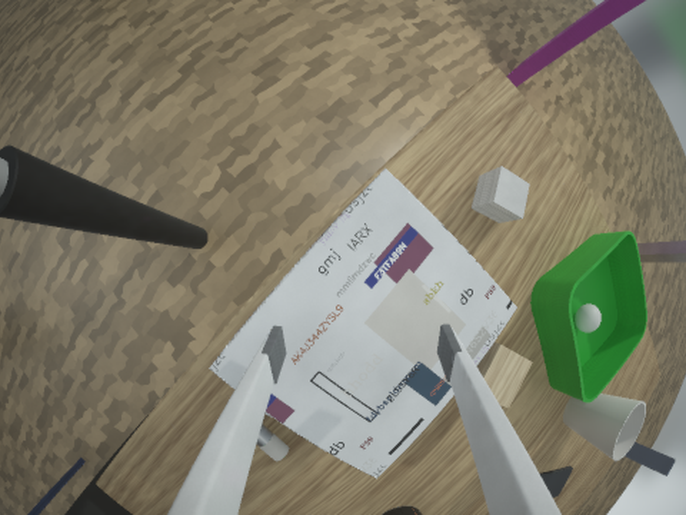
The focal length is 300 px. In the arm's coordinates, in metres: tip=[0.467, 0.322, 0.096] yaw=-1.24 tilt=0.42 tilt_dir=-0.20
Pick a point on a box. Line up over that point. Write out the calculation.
Box: pixel (370, 328)
Going straight down, the gripper lands at: (353, 332)
Gap right in the picture: about 0.011 m
Gap up in the picture: about 0.001 m
Picture right, in the arm's axes = (cos(yaw), sin(yaw)) = (cos(-1.24), sin(-1.24)) = (0.325, -0.946)
Picture up, in the arm's axes = (-sin(yaw), cos(yaw)) = (0.946, 0.325)
Move = gap right * picture right + gap up * picture up = 0.011 * (0.325, -0.946) + 0.001 * (0.946, 0.325) = (0.005, -0.010) m
Goal = tip + move = (0.467, 0.322) + (0.005, -0.010) = (0.472, 0.312) m
Distance to move = sqrt(0.005^2 + (-0.010)^2) = 0.011 m
Lined up already (within 0.02 m)? 0.011 < 0.02, so yes
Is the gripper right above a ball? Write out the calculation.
Ball: pixel (588, 318)
Going straight down, the gripper lands at: (353, 332)
Gap right in the picture: about 0.325 m
Gap up in the picture: about -0.032 m (as if seen from straight overhead; perspective puts the point's pixel above the landing spot)
Picture right, in the arm's axes = (cos(yaw), sin(yaw)) = (cos(-1.24), sin(-1.24)) = (0.325, -0.946)
Picture up, in the arm's axes = (-sin(yaw), cos(yaw)) = (0.946, 0.325)
Move = gap right * picture right + gap up * picture up = 0.325 * (0.325, -0.946) + (-0.032) * (0.946, 0.325) = (0.075, -0.318) m
Goal = tip + move = (0.467, 0.322) + (0.075, -0.318) = (0.542, 0.004) m
Distance to move = sqrt(0.075^2 + (-0.318)^2) = 0.327 m
Lined up (within 0.02 m)? 0.327 >= 0.02, so no
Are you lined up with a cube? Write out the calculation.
Cube: pixel (500, 195)
Going straight down, the gripper lands at: (353, 332)
Gap right in the picture: about 0.159 m
Gap up in the picture: about 0.110 m
Picture right, in the arm's axes = (cos(yaw), sin(yaw)) = (cos(-1.24), sin(-1.24)) = (0.325, -0.946)
Picture up, in the arm's axes = (-sin(yaw), cos(yaw)) = (0.946, 0.325)
Move = gap right * picture right + gap up * picture up = 0.159 * (0.325, -0.946) + 0.110 * (0.946, 0.325) = (0.156, -0.115) m
Goal = tip + move = (0.467, 0.322) + (0.156, -0.115) = (0.623, 0.207) m
Distance to move = sqrt(0.156^2 + (-0.115)^2) = 0.194 m
Lined up (within 0.02 m)? 0.194 >= 0.02, so no
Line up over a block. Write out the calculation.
Block: pixel (503, 372)
Going straight down, the gripper lands at: (353, 332)
Gap right in the picture: about 0.157 m
Gap up in the picture: about -0.064 m
Picture right, in the arm's axes = (cos(yaw), sin(yaw)) = (cos(-1.24), sin(-1.24)) = (0.325, -0.946)
Picture up, in the arm's axes = (-sin(yaw), cos(yaw)) = (0.946, 0.325)
Move = gap right * picture right + gap up * picture up = 0.157 * (0.325, -0.946) + (-0.064) * (0.946, 0.325) = (-0.010, -0.169) m
Goal = tip + move = (0.467, 0.322) + (-0.010, -0.169) = (0.457, 0.153) m
Distance to move = sqrt((-0.010)^2 + (-0.169)^2) = 0.169 m
Lined up already (within 0.02 m)? 0.169 >= 0.02, so no
